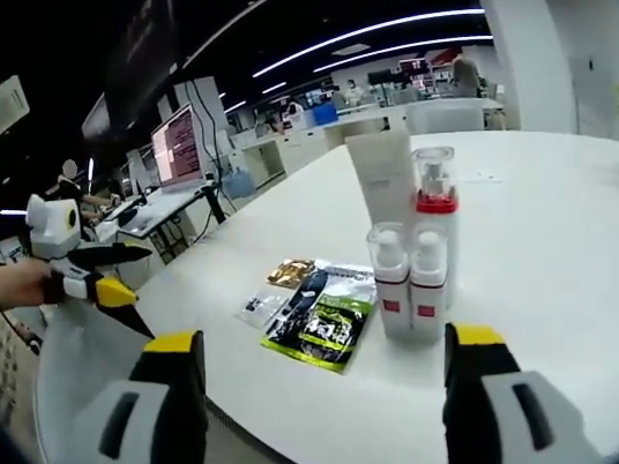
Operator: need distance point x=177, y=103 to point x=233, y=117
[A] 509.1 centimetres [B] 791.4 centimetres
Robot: A
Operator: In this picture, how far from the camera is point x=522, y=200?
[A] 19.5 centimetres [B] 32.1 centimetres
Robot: B
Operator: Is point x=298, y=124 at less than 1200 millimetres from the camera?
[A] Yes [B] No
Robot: B
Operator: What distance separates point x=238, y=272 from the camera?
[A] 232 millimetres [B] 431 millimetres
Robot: B
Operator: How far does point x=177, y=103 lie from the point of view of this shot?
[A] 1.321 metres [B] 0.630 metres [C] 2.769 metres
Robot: B
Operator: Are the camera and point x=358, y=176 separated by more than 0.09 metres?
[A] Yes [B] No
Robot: A
